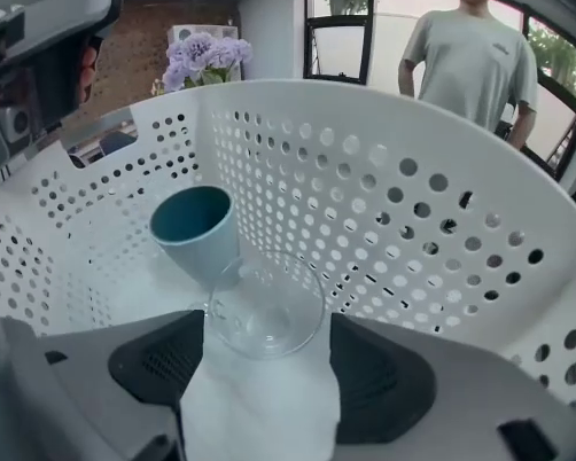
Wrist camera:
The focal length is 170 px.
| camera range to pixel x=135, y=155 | 13.8 cm |
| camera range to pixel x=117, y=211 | 14.6 cm |
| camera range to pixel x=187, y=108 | 15.3 cm |
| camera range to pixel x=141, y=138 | 13.4 cm |
